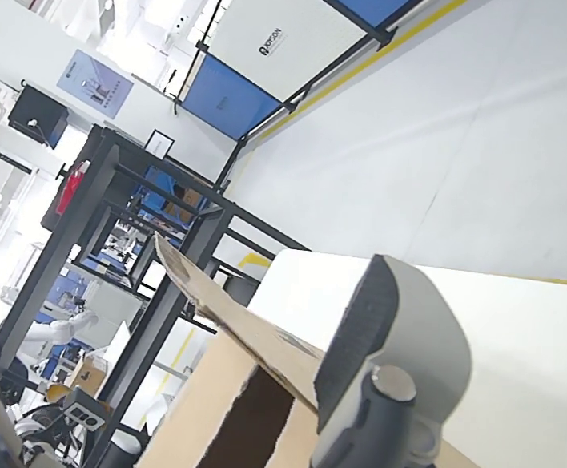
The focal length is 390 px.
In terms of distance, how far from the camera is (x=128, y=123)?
345.5 centimetres

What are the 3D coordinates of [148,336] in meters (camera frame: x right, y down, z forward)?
(-0.344, 0.275, 0.959)

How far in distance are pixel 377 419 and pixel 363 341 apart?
0.062 feet

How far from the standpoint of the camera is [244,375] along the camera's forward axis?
0.33m

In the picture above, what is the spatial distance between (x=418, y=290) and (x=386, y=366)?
0.02m

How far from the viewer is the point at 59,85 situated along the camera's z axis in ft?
10.34

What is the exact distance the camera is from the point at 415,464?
3.24 inches

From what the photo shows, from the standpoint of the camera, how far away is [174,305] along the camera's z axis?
894 millimetres

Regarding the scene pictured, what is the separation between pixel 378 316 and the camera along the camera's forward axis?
0.295 feet

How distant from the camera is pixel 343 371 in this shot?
0.09 m

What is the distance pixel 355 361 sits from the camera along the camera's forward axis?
86 millimetres

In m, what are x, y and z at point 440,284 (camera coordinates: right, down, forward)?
(0.153, 0.053, 0.428)

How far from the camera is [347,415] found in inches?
2.95

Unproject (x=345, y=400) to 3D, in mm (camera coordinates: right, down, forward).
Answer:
(12, 33, 79)
